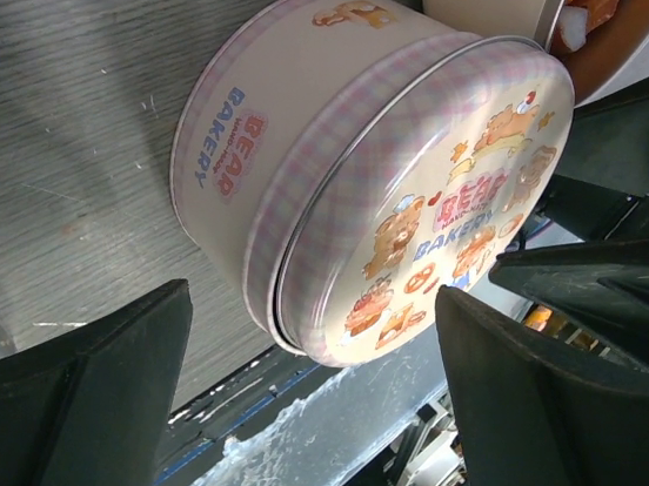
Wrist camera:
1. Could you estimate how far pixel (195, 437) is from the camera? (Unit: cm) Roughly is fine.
Approximately 31 cm.
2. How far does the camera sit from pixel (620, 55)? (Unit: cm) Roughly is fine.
Maybe 22 cm.
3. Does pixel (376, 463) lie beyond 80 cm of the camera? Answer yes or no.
yes
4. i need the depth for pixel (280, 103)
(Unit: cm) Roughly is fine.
I'd estimate 13 cm.
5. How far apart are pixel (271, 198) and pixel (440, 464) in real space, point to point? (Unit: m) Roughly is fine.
It comes to 1.05 m.
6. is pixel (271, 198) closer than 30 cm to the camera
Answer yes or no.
yes
